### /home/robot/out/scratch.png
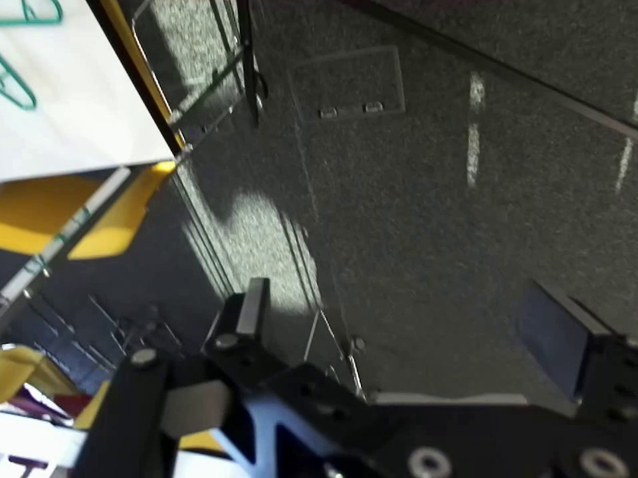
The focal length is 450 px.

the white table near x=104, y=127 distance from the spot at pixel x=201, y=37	0.8 m
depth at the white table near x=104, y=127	0.7 m
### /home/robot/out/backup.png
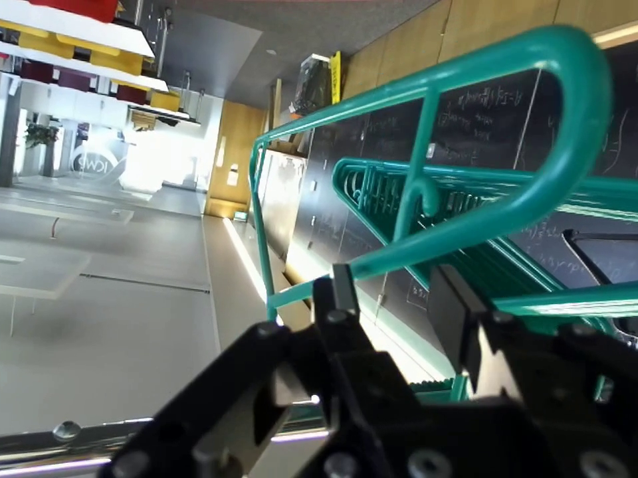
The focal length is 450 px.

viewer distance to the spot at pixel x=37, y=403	2.4 m
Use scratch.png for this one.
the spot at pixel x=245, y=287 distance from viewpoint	2.3 m
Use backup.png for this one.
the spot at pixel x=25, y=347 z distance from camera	2.9 m
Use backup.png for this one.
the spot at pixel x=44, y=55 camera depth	4.1 m
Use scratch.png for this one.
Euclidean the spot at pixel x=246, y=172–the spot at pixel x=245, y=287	0.7 m
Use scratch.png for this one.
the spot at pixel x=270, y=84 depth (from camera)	1.5 m
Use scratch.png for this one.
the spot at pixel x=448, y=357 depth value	2.3 m
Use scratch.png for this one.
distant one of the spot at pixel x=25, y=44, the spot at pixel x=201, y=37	the spot at pixel x=201, y=37
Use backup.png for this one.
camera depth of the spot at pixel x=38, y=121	7.0 m
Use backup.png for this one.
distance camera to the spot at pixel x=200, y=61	6.4 m
